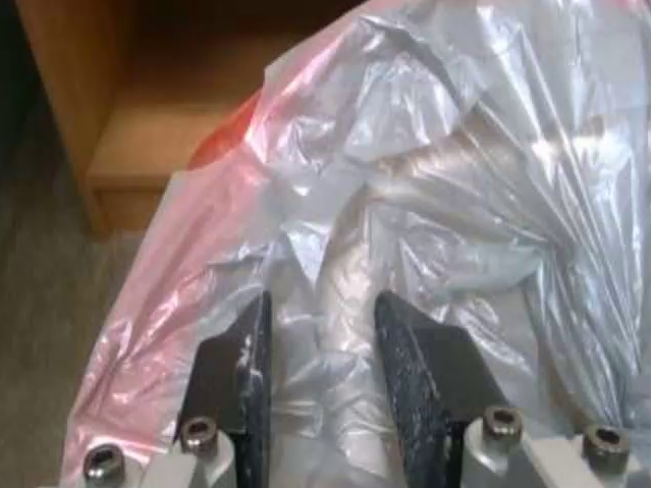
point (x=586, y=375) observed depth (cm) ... 15.2
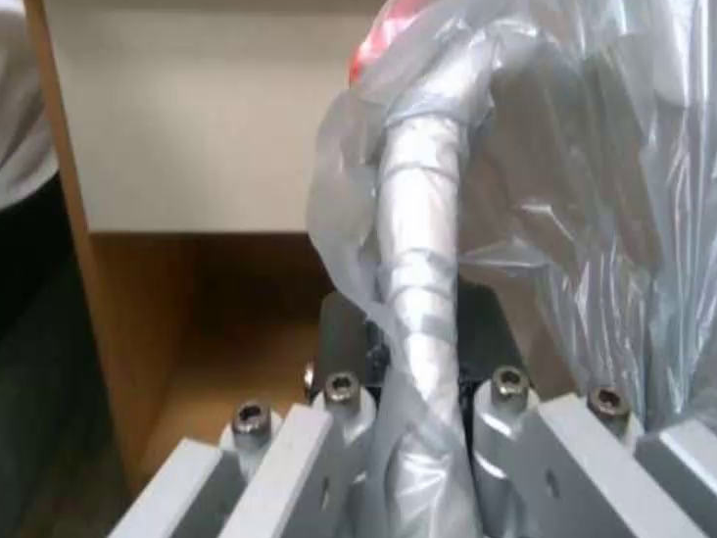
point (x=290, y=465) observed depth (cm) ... 7.8
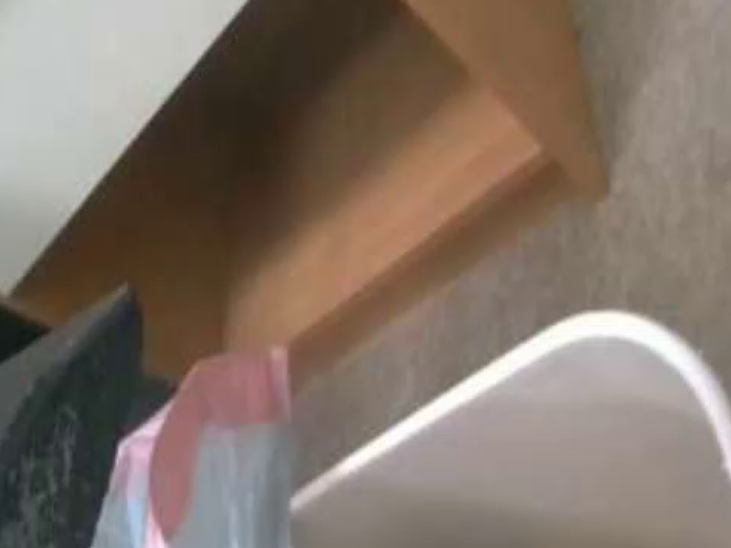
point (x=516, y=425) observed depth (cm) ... 24.8
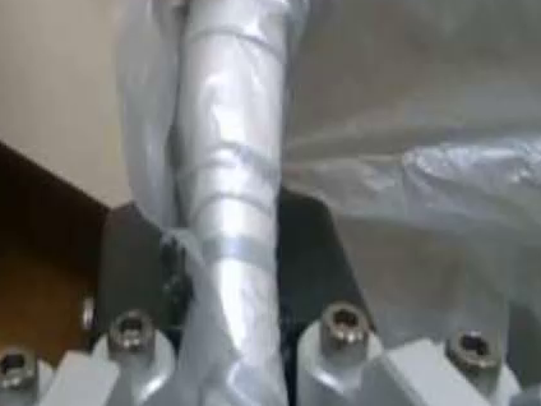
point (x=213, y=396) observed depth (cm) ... 10.3
